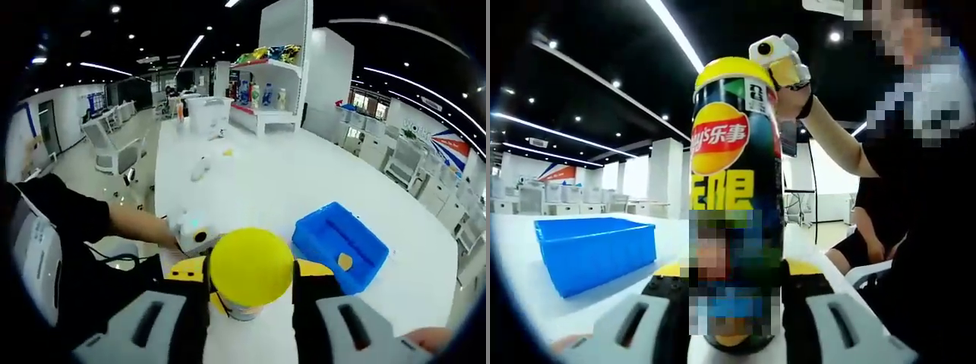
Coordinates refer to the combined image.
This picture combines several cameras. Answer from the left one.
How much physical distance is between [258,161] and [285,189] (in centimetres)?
22.8

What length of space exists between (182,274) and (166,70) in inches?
300.27

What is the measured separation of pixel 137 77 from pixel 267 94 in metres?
6.752

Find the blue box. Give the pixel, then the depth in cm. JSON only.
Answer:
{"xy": [339, 253], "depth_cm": 35.1}

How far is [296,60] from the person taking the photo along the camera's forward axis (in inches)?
35.40

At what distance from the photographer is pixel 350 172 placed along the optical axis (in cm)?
74.9

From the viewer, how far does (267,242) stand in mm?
103

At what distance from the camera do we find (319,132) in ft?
8.858

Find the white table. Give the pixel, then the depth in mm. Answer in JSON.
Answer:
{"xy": [266, 187], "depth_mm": 585}

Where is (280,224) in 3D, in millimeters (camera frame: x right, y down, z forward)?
(83, 121, 440)

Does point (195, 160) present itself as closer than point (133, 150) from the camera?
Yes

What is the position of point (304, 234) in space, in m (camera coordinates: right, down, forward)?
(0.119, 0.118, 0.334)

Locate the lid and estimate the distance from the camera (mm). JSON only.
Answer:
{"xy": [251, 267], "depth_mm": 93}

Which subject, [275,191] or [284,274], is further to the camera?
[275,191]

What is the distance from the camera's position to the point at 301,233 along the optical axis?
1.127ft

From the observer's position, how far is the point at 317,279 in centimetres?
7.2

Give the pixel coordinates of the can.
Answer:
(242, 308)

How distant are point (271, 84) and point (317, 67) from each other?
5.939ft

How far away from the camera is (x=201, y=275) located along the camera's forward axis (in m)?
0.075

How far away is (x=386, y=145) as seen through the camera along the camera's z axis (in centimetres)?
160.0
